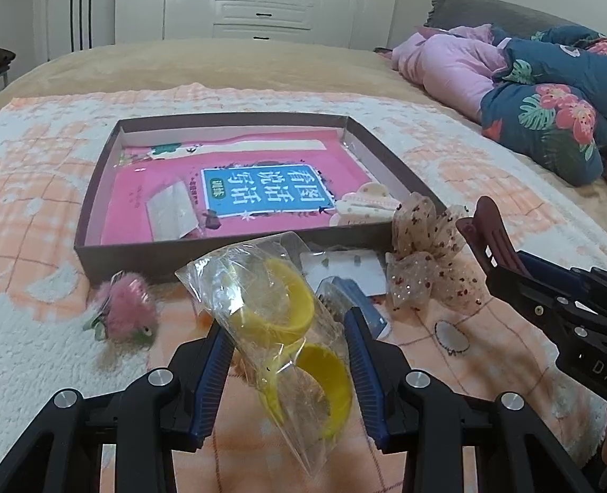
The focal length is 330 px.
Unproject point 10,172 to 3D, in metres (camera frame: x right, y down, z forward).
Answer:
(-0.349, -0.087, 0.266)

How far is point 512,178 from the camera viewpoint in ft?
1.511

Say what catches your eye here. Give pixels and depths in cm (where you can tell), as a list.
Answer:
- sequined bow (429, 261): 22.1 cm
- pink fuzzy hair tie (127, 306)
- pink book (257, 192): 30.1 cm
- shallow box (97, 198): 23.1 cm

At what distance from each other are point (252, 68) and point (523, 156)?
71.7 cm

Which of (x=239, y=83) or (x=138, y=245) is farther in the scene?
(x=239, y=83)

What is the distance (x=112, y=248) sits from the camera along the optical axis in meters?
0.175

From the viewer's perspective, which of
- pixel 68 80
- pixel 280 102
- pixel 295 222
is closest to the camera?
pixel 295 222

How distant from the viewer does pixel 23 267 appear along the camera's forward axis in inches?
7.20

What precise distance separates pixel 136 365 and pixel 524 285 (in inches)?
8.41

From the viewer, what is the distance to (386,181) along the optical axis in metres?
0.355

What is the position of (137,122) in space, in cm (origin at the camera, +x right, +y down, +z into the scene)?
(-19.1, -14.4, 32.5)

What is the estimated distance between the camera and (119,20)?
1725 mm

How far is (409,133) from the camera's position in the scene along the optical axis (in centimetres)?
49.8

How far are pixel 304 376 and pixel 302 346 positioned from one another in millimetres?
11

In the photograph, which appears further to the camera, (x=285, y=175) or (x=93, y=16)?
(x=93, y=16)

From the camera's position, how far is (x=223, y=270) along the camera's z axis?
116 mm

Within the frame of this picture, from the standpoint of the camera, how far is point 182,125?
0.350m

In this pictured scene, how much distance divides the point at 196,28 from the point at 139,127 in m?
2.341
